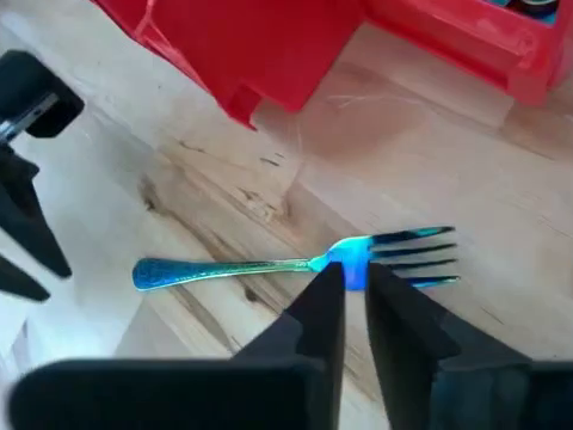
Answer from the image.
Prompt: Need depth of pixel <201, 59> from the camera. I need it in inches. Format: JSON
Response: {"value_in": 5.8}

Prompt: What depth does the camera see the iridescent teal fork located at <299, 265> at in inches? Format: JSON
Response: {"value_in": 7.8}

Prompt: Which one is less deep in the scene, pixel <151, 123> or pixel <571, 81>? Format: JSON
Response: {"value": "pixel <571, 81>"}

